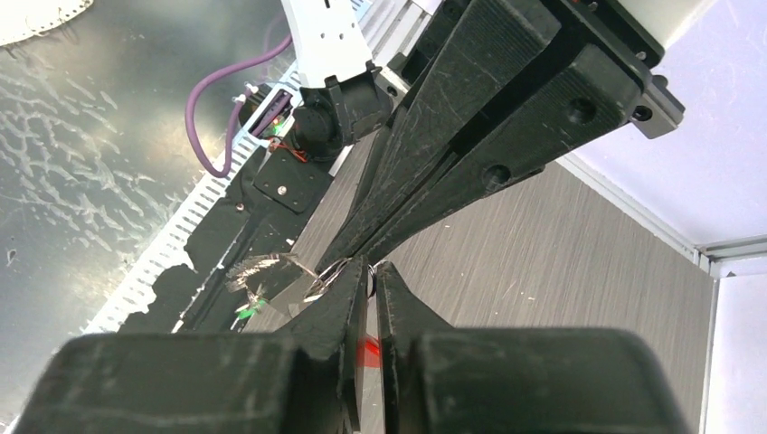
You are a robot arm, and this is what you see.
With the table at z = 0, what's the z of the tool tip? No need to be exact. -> 0.32 m
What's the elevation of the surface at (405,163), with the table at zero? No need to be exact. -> 0.35 m
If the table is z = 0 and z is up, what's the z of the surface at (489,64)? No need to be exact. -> 0.39 m
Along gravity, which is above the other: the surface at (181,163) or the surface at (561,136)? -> The surface at (561,136)
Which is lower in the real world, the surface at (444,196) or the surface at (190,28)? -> The surface at (190,28)
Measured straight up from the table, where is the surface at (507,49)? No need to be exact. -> 0.39 m
